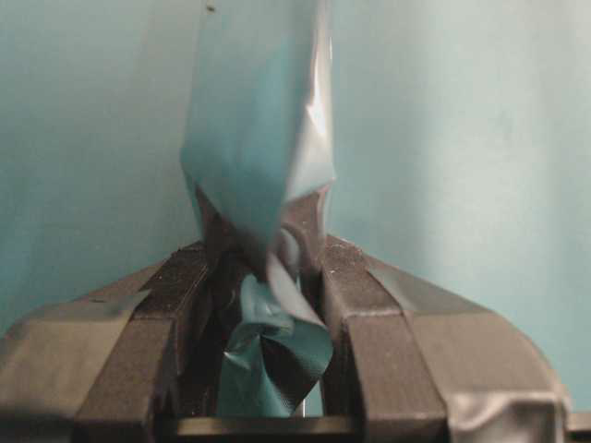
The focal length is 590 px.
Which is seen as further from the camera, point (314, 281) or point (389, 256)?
point (389, 256)

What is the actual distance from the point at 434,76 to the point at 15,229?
125 millimetres

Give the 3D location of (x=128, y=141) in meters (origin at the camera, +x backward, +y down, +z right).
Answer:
(-0.159, -0.021, -0.042)

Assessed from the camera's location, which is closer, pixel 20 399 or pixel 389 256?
pixel 20 399

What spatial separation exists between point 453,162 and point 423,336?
101 mm

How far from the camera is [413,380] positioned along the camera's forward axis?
2.81 inches

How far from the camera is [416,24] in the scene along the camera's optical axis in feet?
0.586

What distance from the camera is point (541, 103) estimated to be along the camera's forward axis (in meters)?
0.178

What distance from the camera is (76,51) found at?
16.4cm

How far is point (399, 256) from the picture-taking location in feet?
0.528

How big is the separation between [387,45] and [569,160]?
64mm

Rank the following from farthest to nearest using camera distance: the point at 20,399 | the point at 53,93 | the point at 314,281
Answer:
the point at 53,93
the point at 314,281
the point at 20,399

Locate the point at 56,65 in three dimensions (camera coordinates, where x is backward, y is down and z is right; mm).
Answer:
(-163, -42, -63)

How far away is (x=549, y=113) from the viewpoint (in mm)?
178

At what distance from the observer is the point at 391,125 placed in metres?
0.171

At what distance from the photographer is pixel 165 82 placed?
6.46 inches

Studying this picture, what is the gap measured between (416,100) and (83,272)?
0.105 meters

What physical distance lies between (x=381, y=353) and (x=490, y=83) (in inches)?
4.97

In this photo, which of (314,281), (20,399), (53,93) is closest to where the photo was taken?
(20,399)

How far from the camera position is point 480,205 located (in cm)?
16.7

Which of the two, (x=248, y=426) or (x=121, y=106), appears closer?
(x=248, y=426)

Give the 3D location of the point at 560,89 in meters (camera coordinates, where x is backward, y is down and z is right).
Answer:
(-0.180, -0.040, 0.085)

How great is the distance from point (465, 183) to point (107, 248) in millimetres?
100
